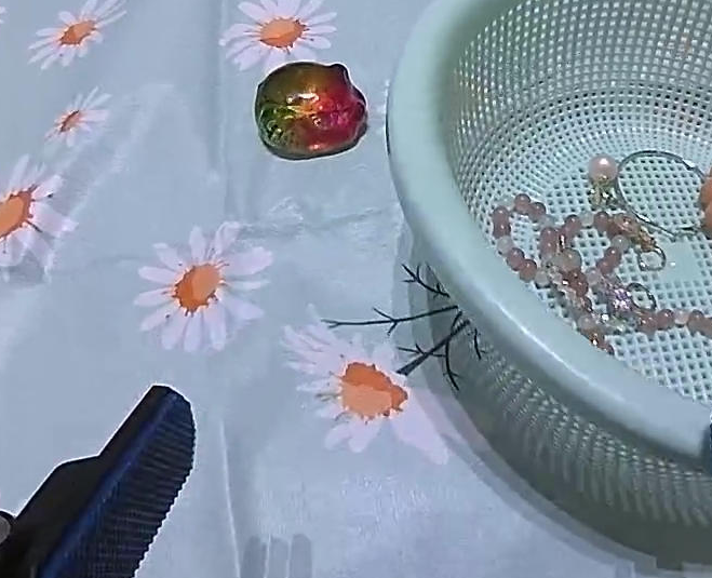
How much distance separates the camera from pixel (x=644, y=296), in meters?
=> 0.219
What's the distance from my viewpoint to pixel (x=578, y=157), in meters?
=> 0.254
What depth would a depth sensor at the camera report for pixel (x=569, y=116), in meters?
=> 0.259
